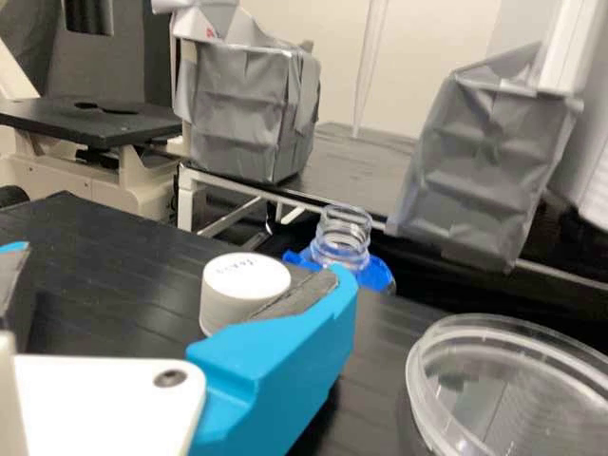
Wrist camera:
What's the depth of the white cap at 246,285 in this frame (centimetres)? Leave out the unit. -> 17.4
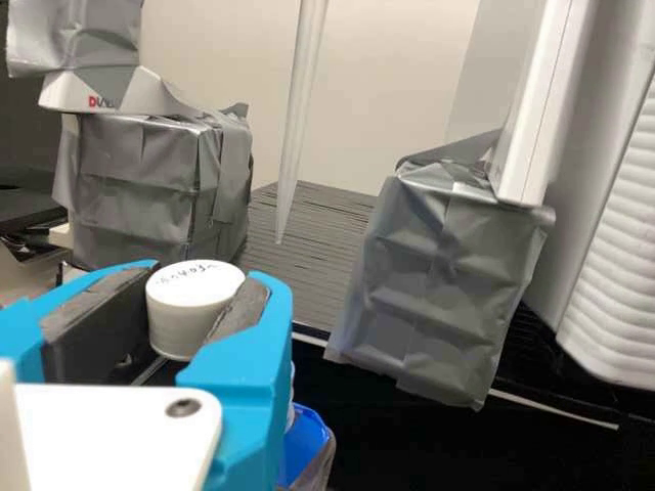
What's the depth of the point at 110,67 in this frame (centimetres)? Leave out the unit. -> 29.5
